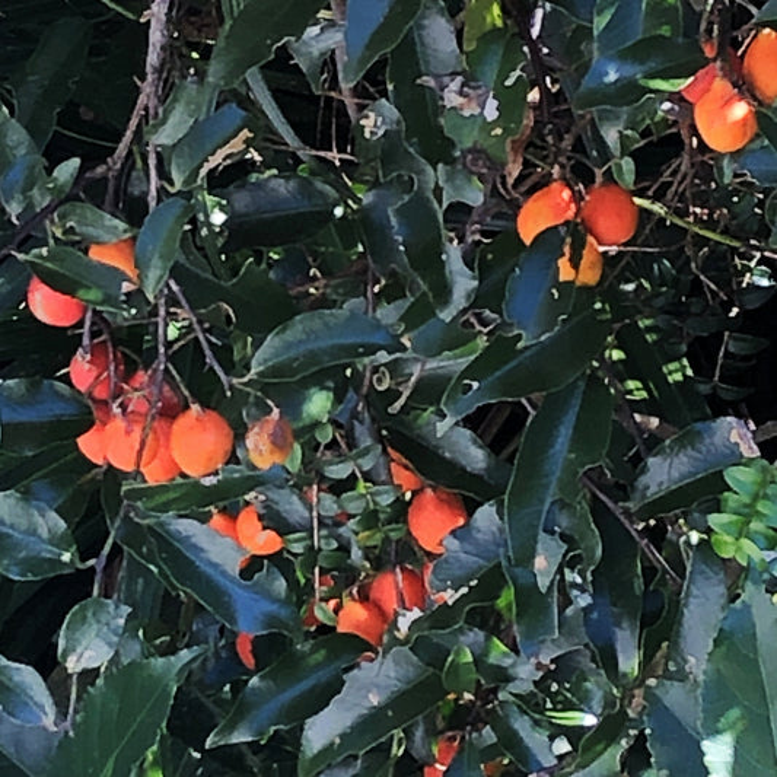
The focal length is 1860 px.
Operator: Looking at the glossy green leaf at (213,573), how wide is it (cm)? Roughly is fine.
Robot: 2 cm
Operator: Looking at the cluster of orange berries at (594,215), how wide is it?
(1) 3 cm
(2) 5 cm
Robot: 1
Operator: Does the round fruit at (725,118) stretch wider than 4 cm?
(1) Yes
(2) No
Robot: 2
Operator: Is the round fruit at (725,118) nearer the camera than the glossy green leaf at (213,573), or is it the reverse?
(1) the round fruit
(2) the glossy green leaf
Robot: 1
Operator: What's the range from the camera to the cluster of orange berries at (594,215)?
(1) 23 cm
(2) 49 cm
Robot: 2
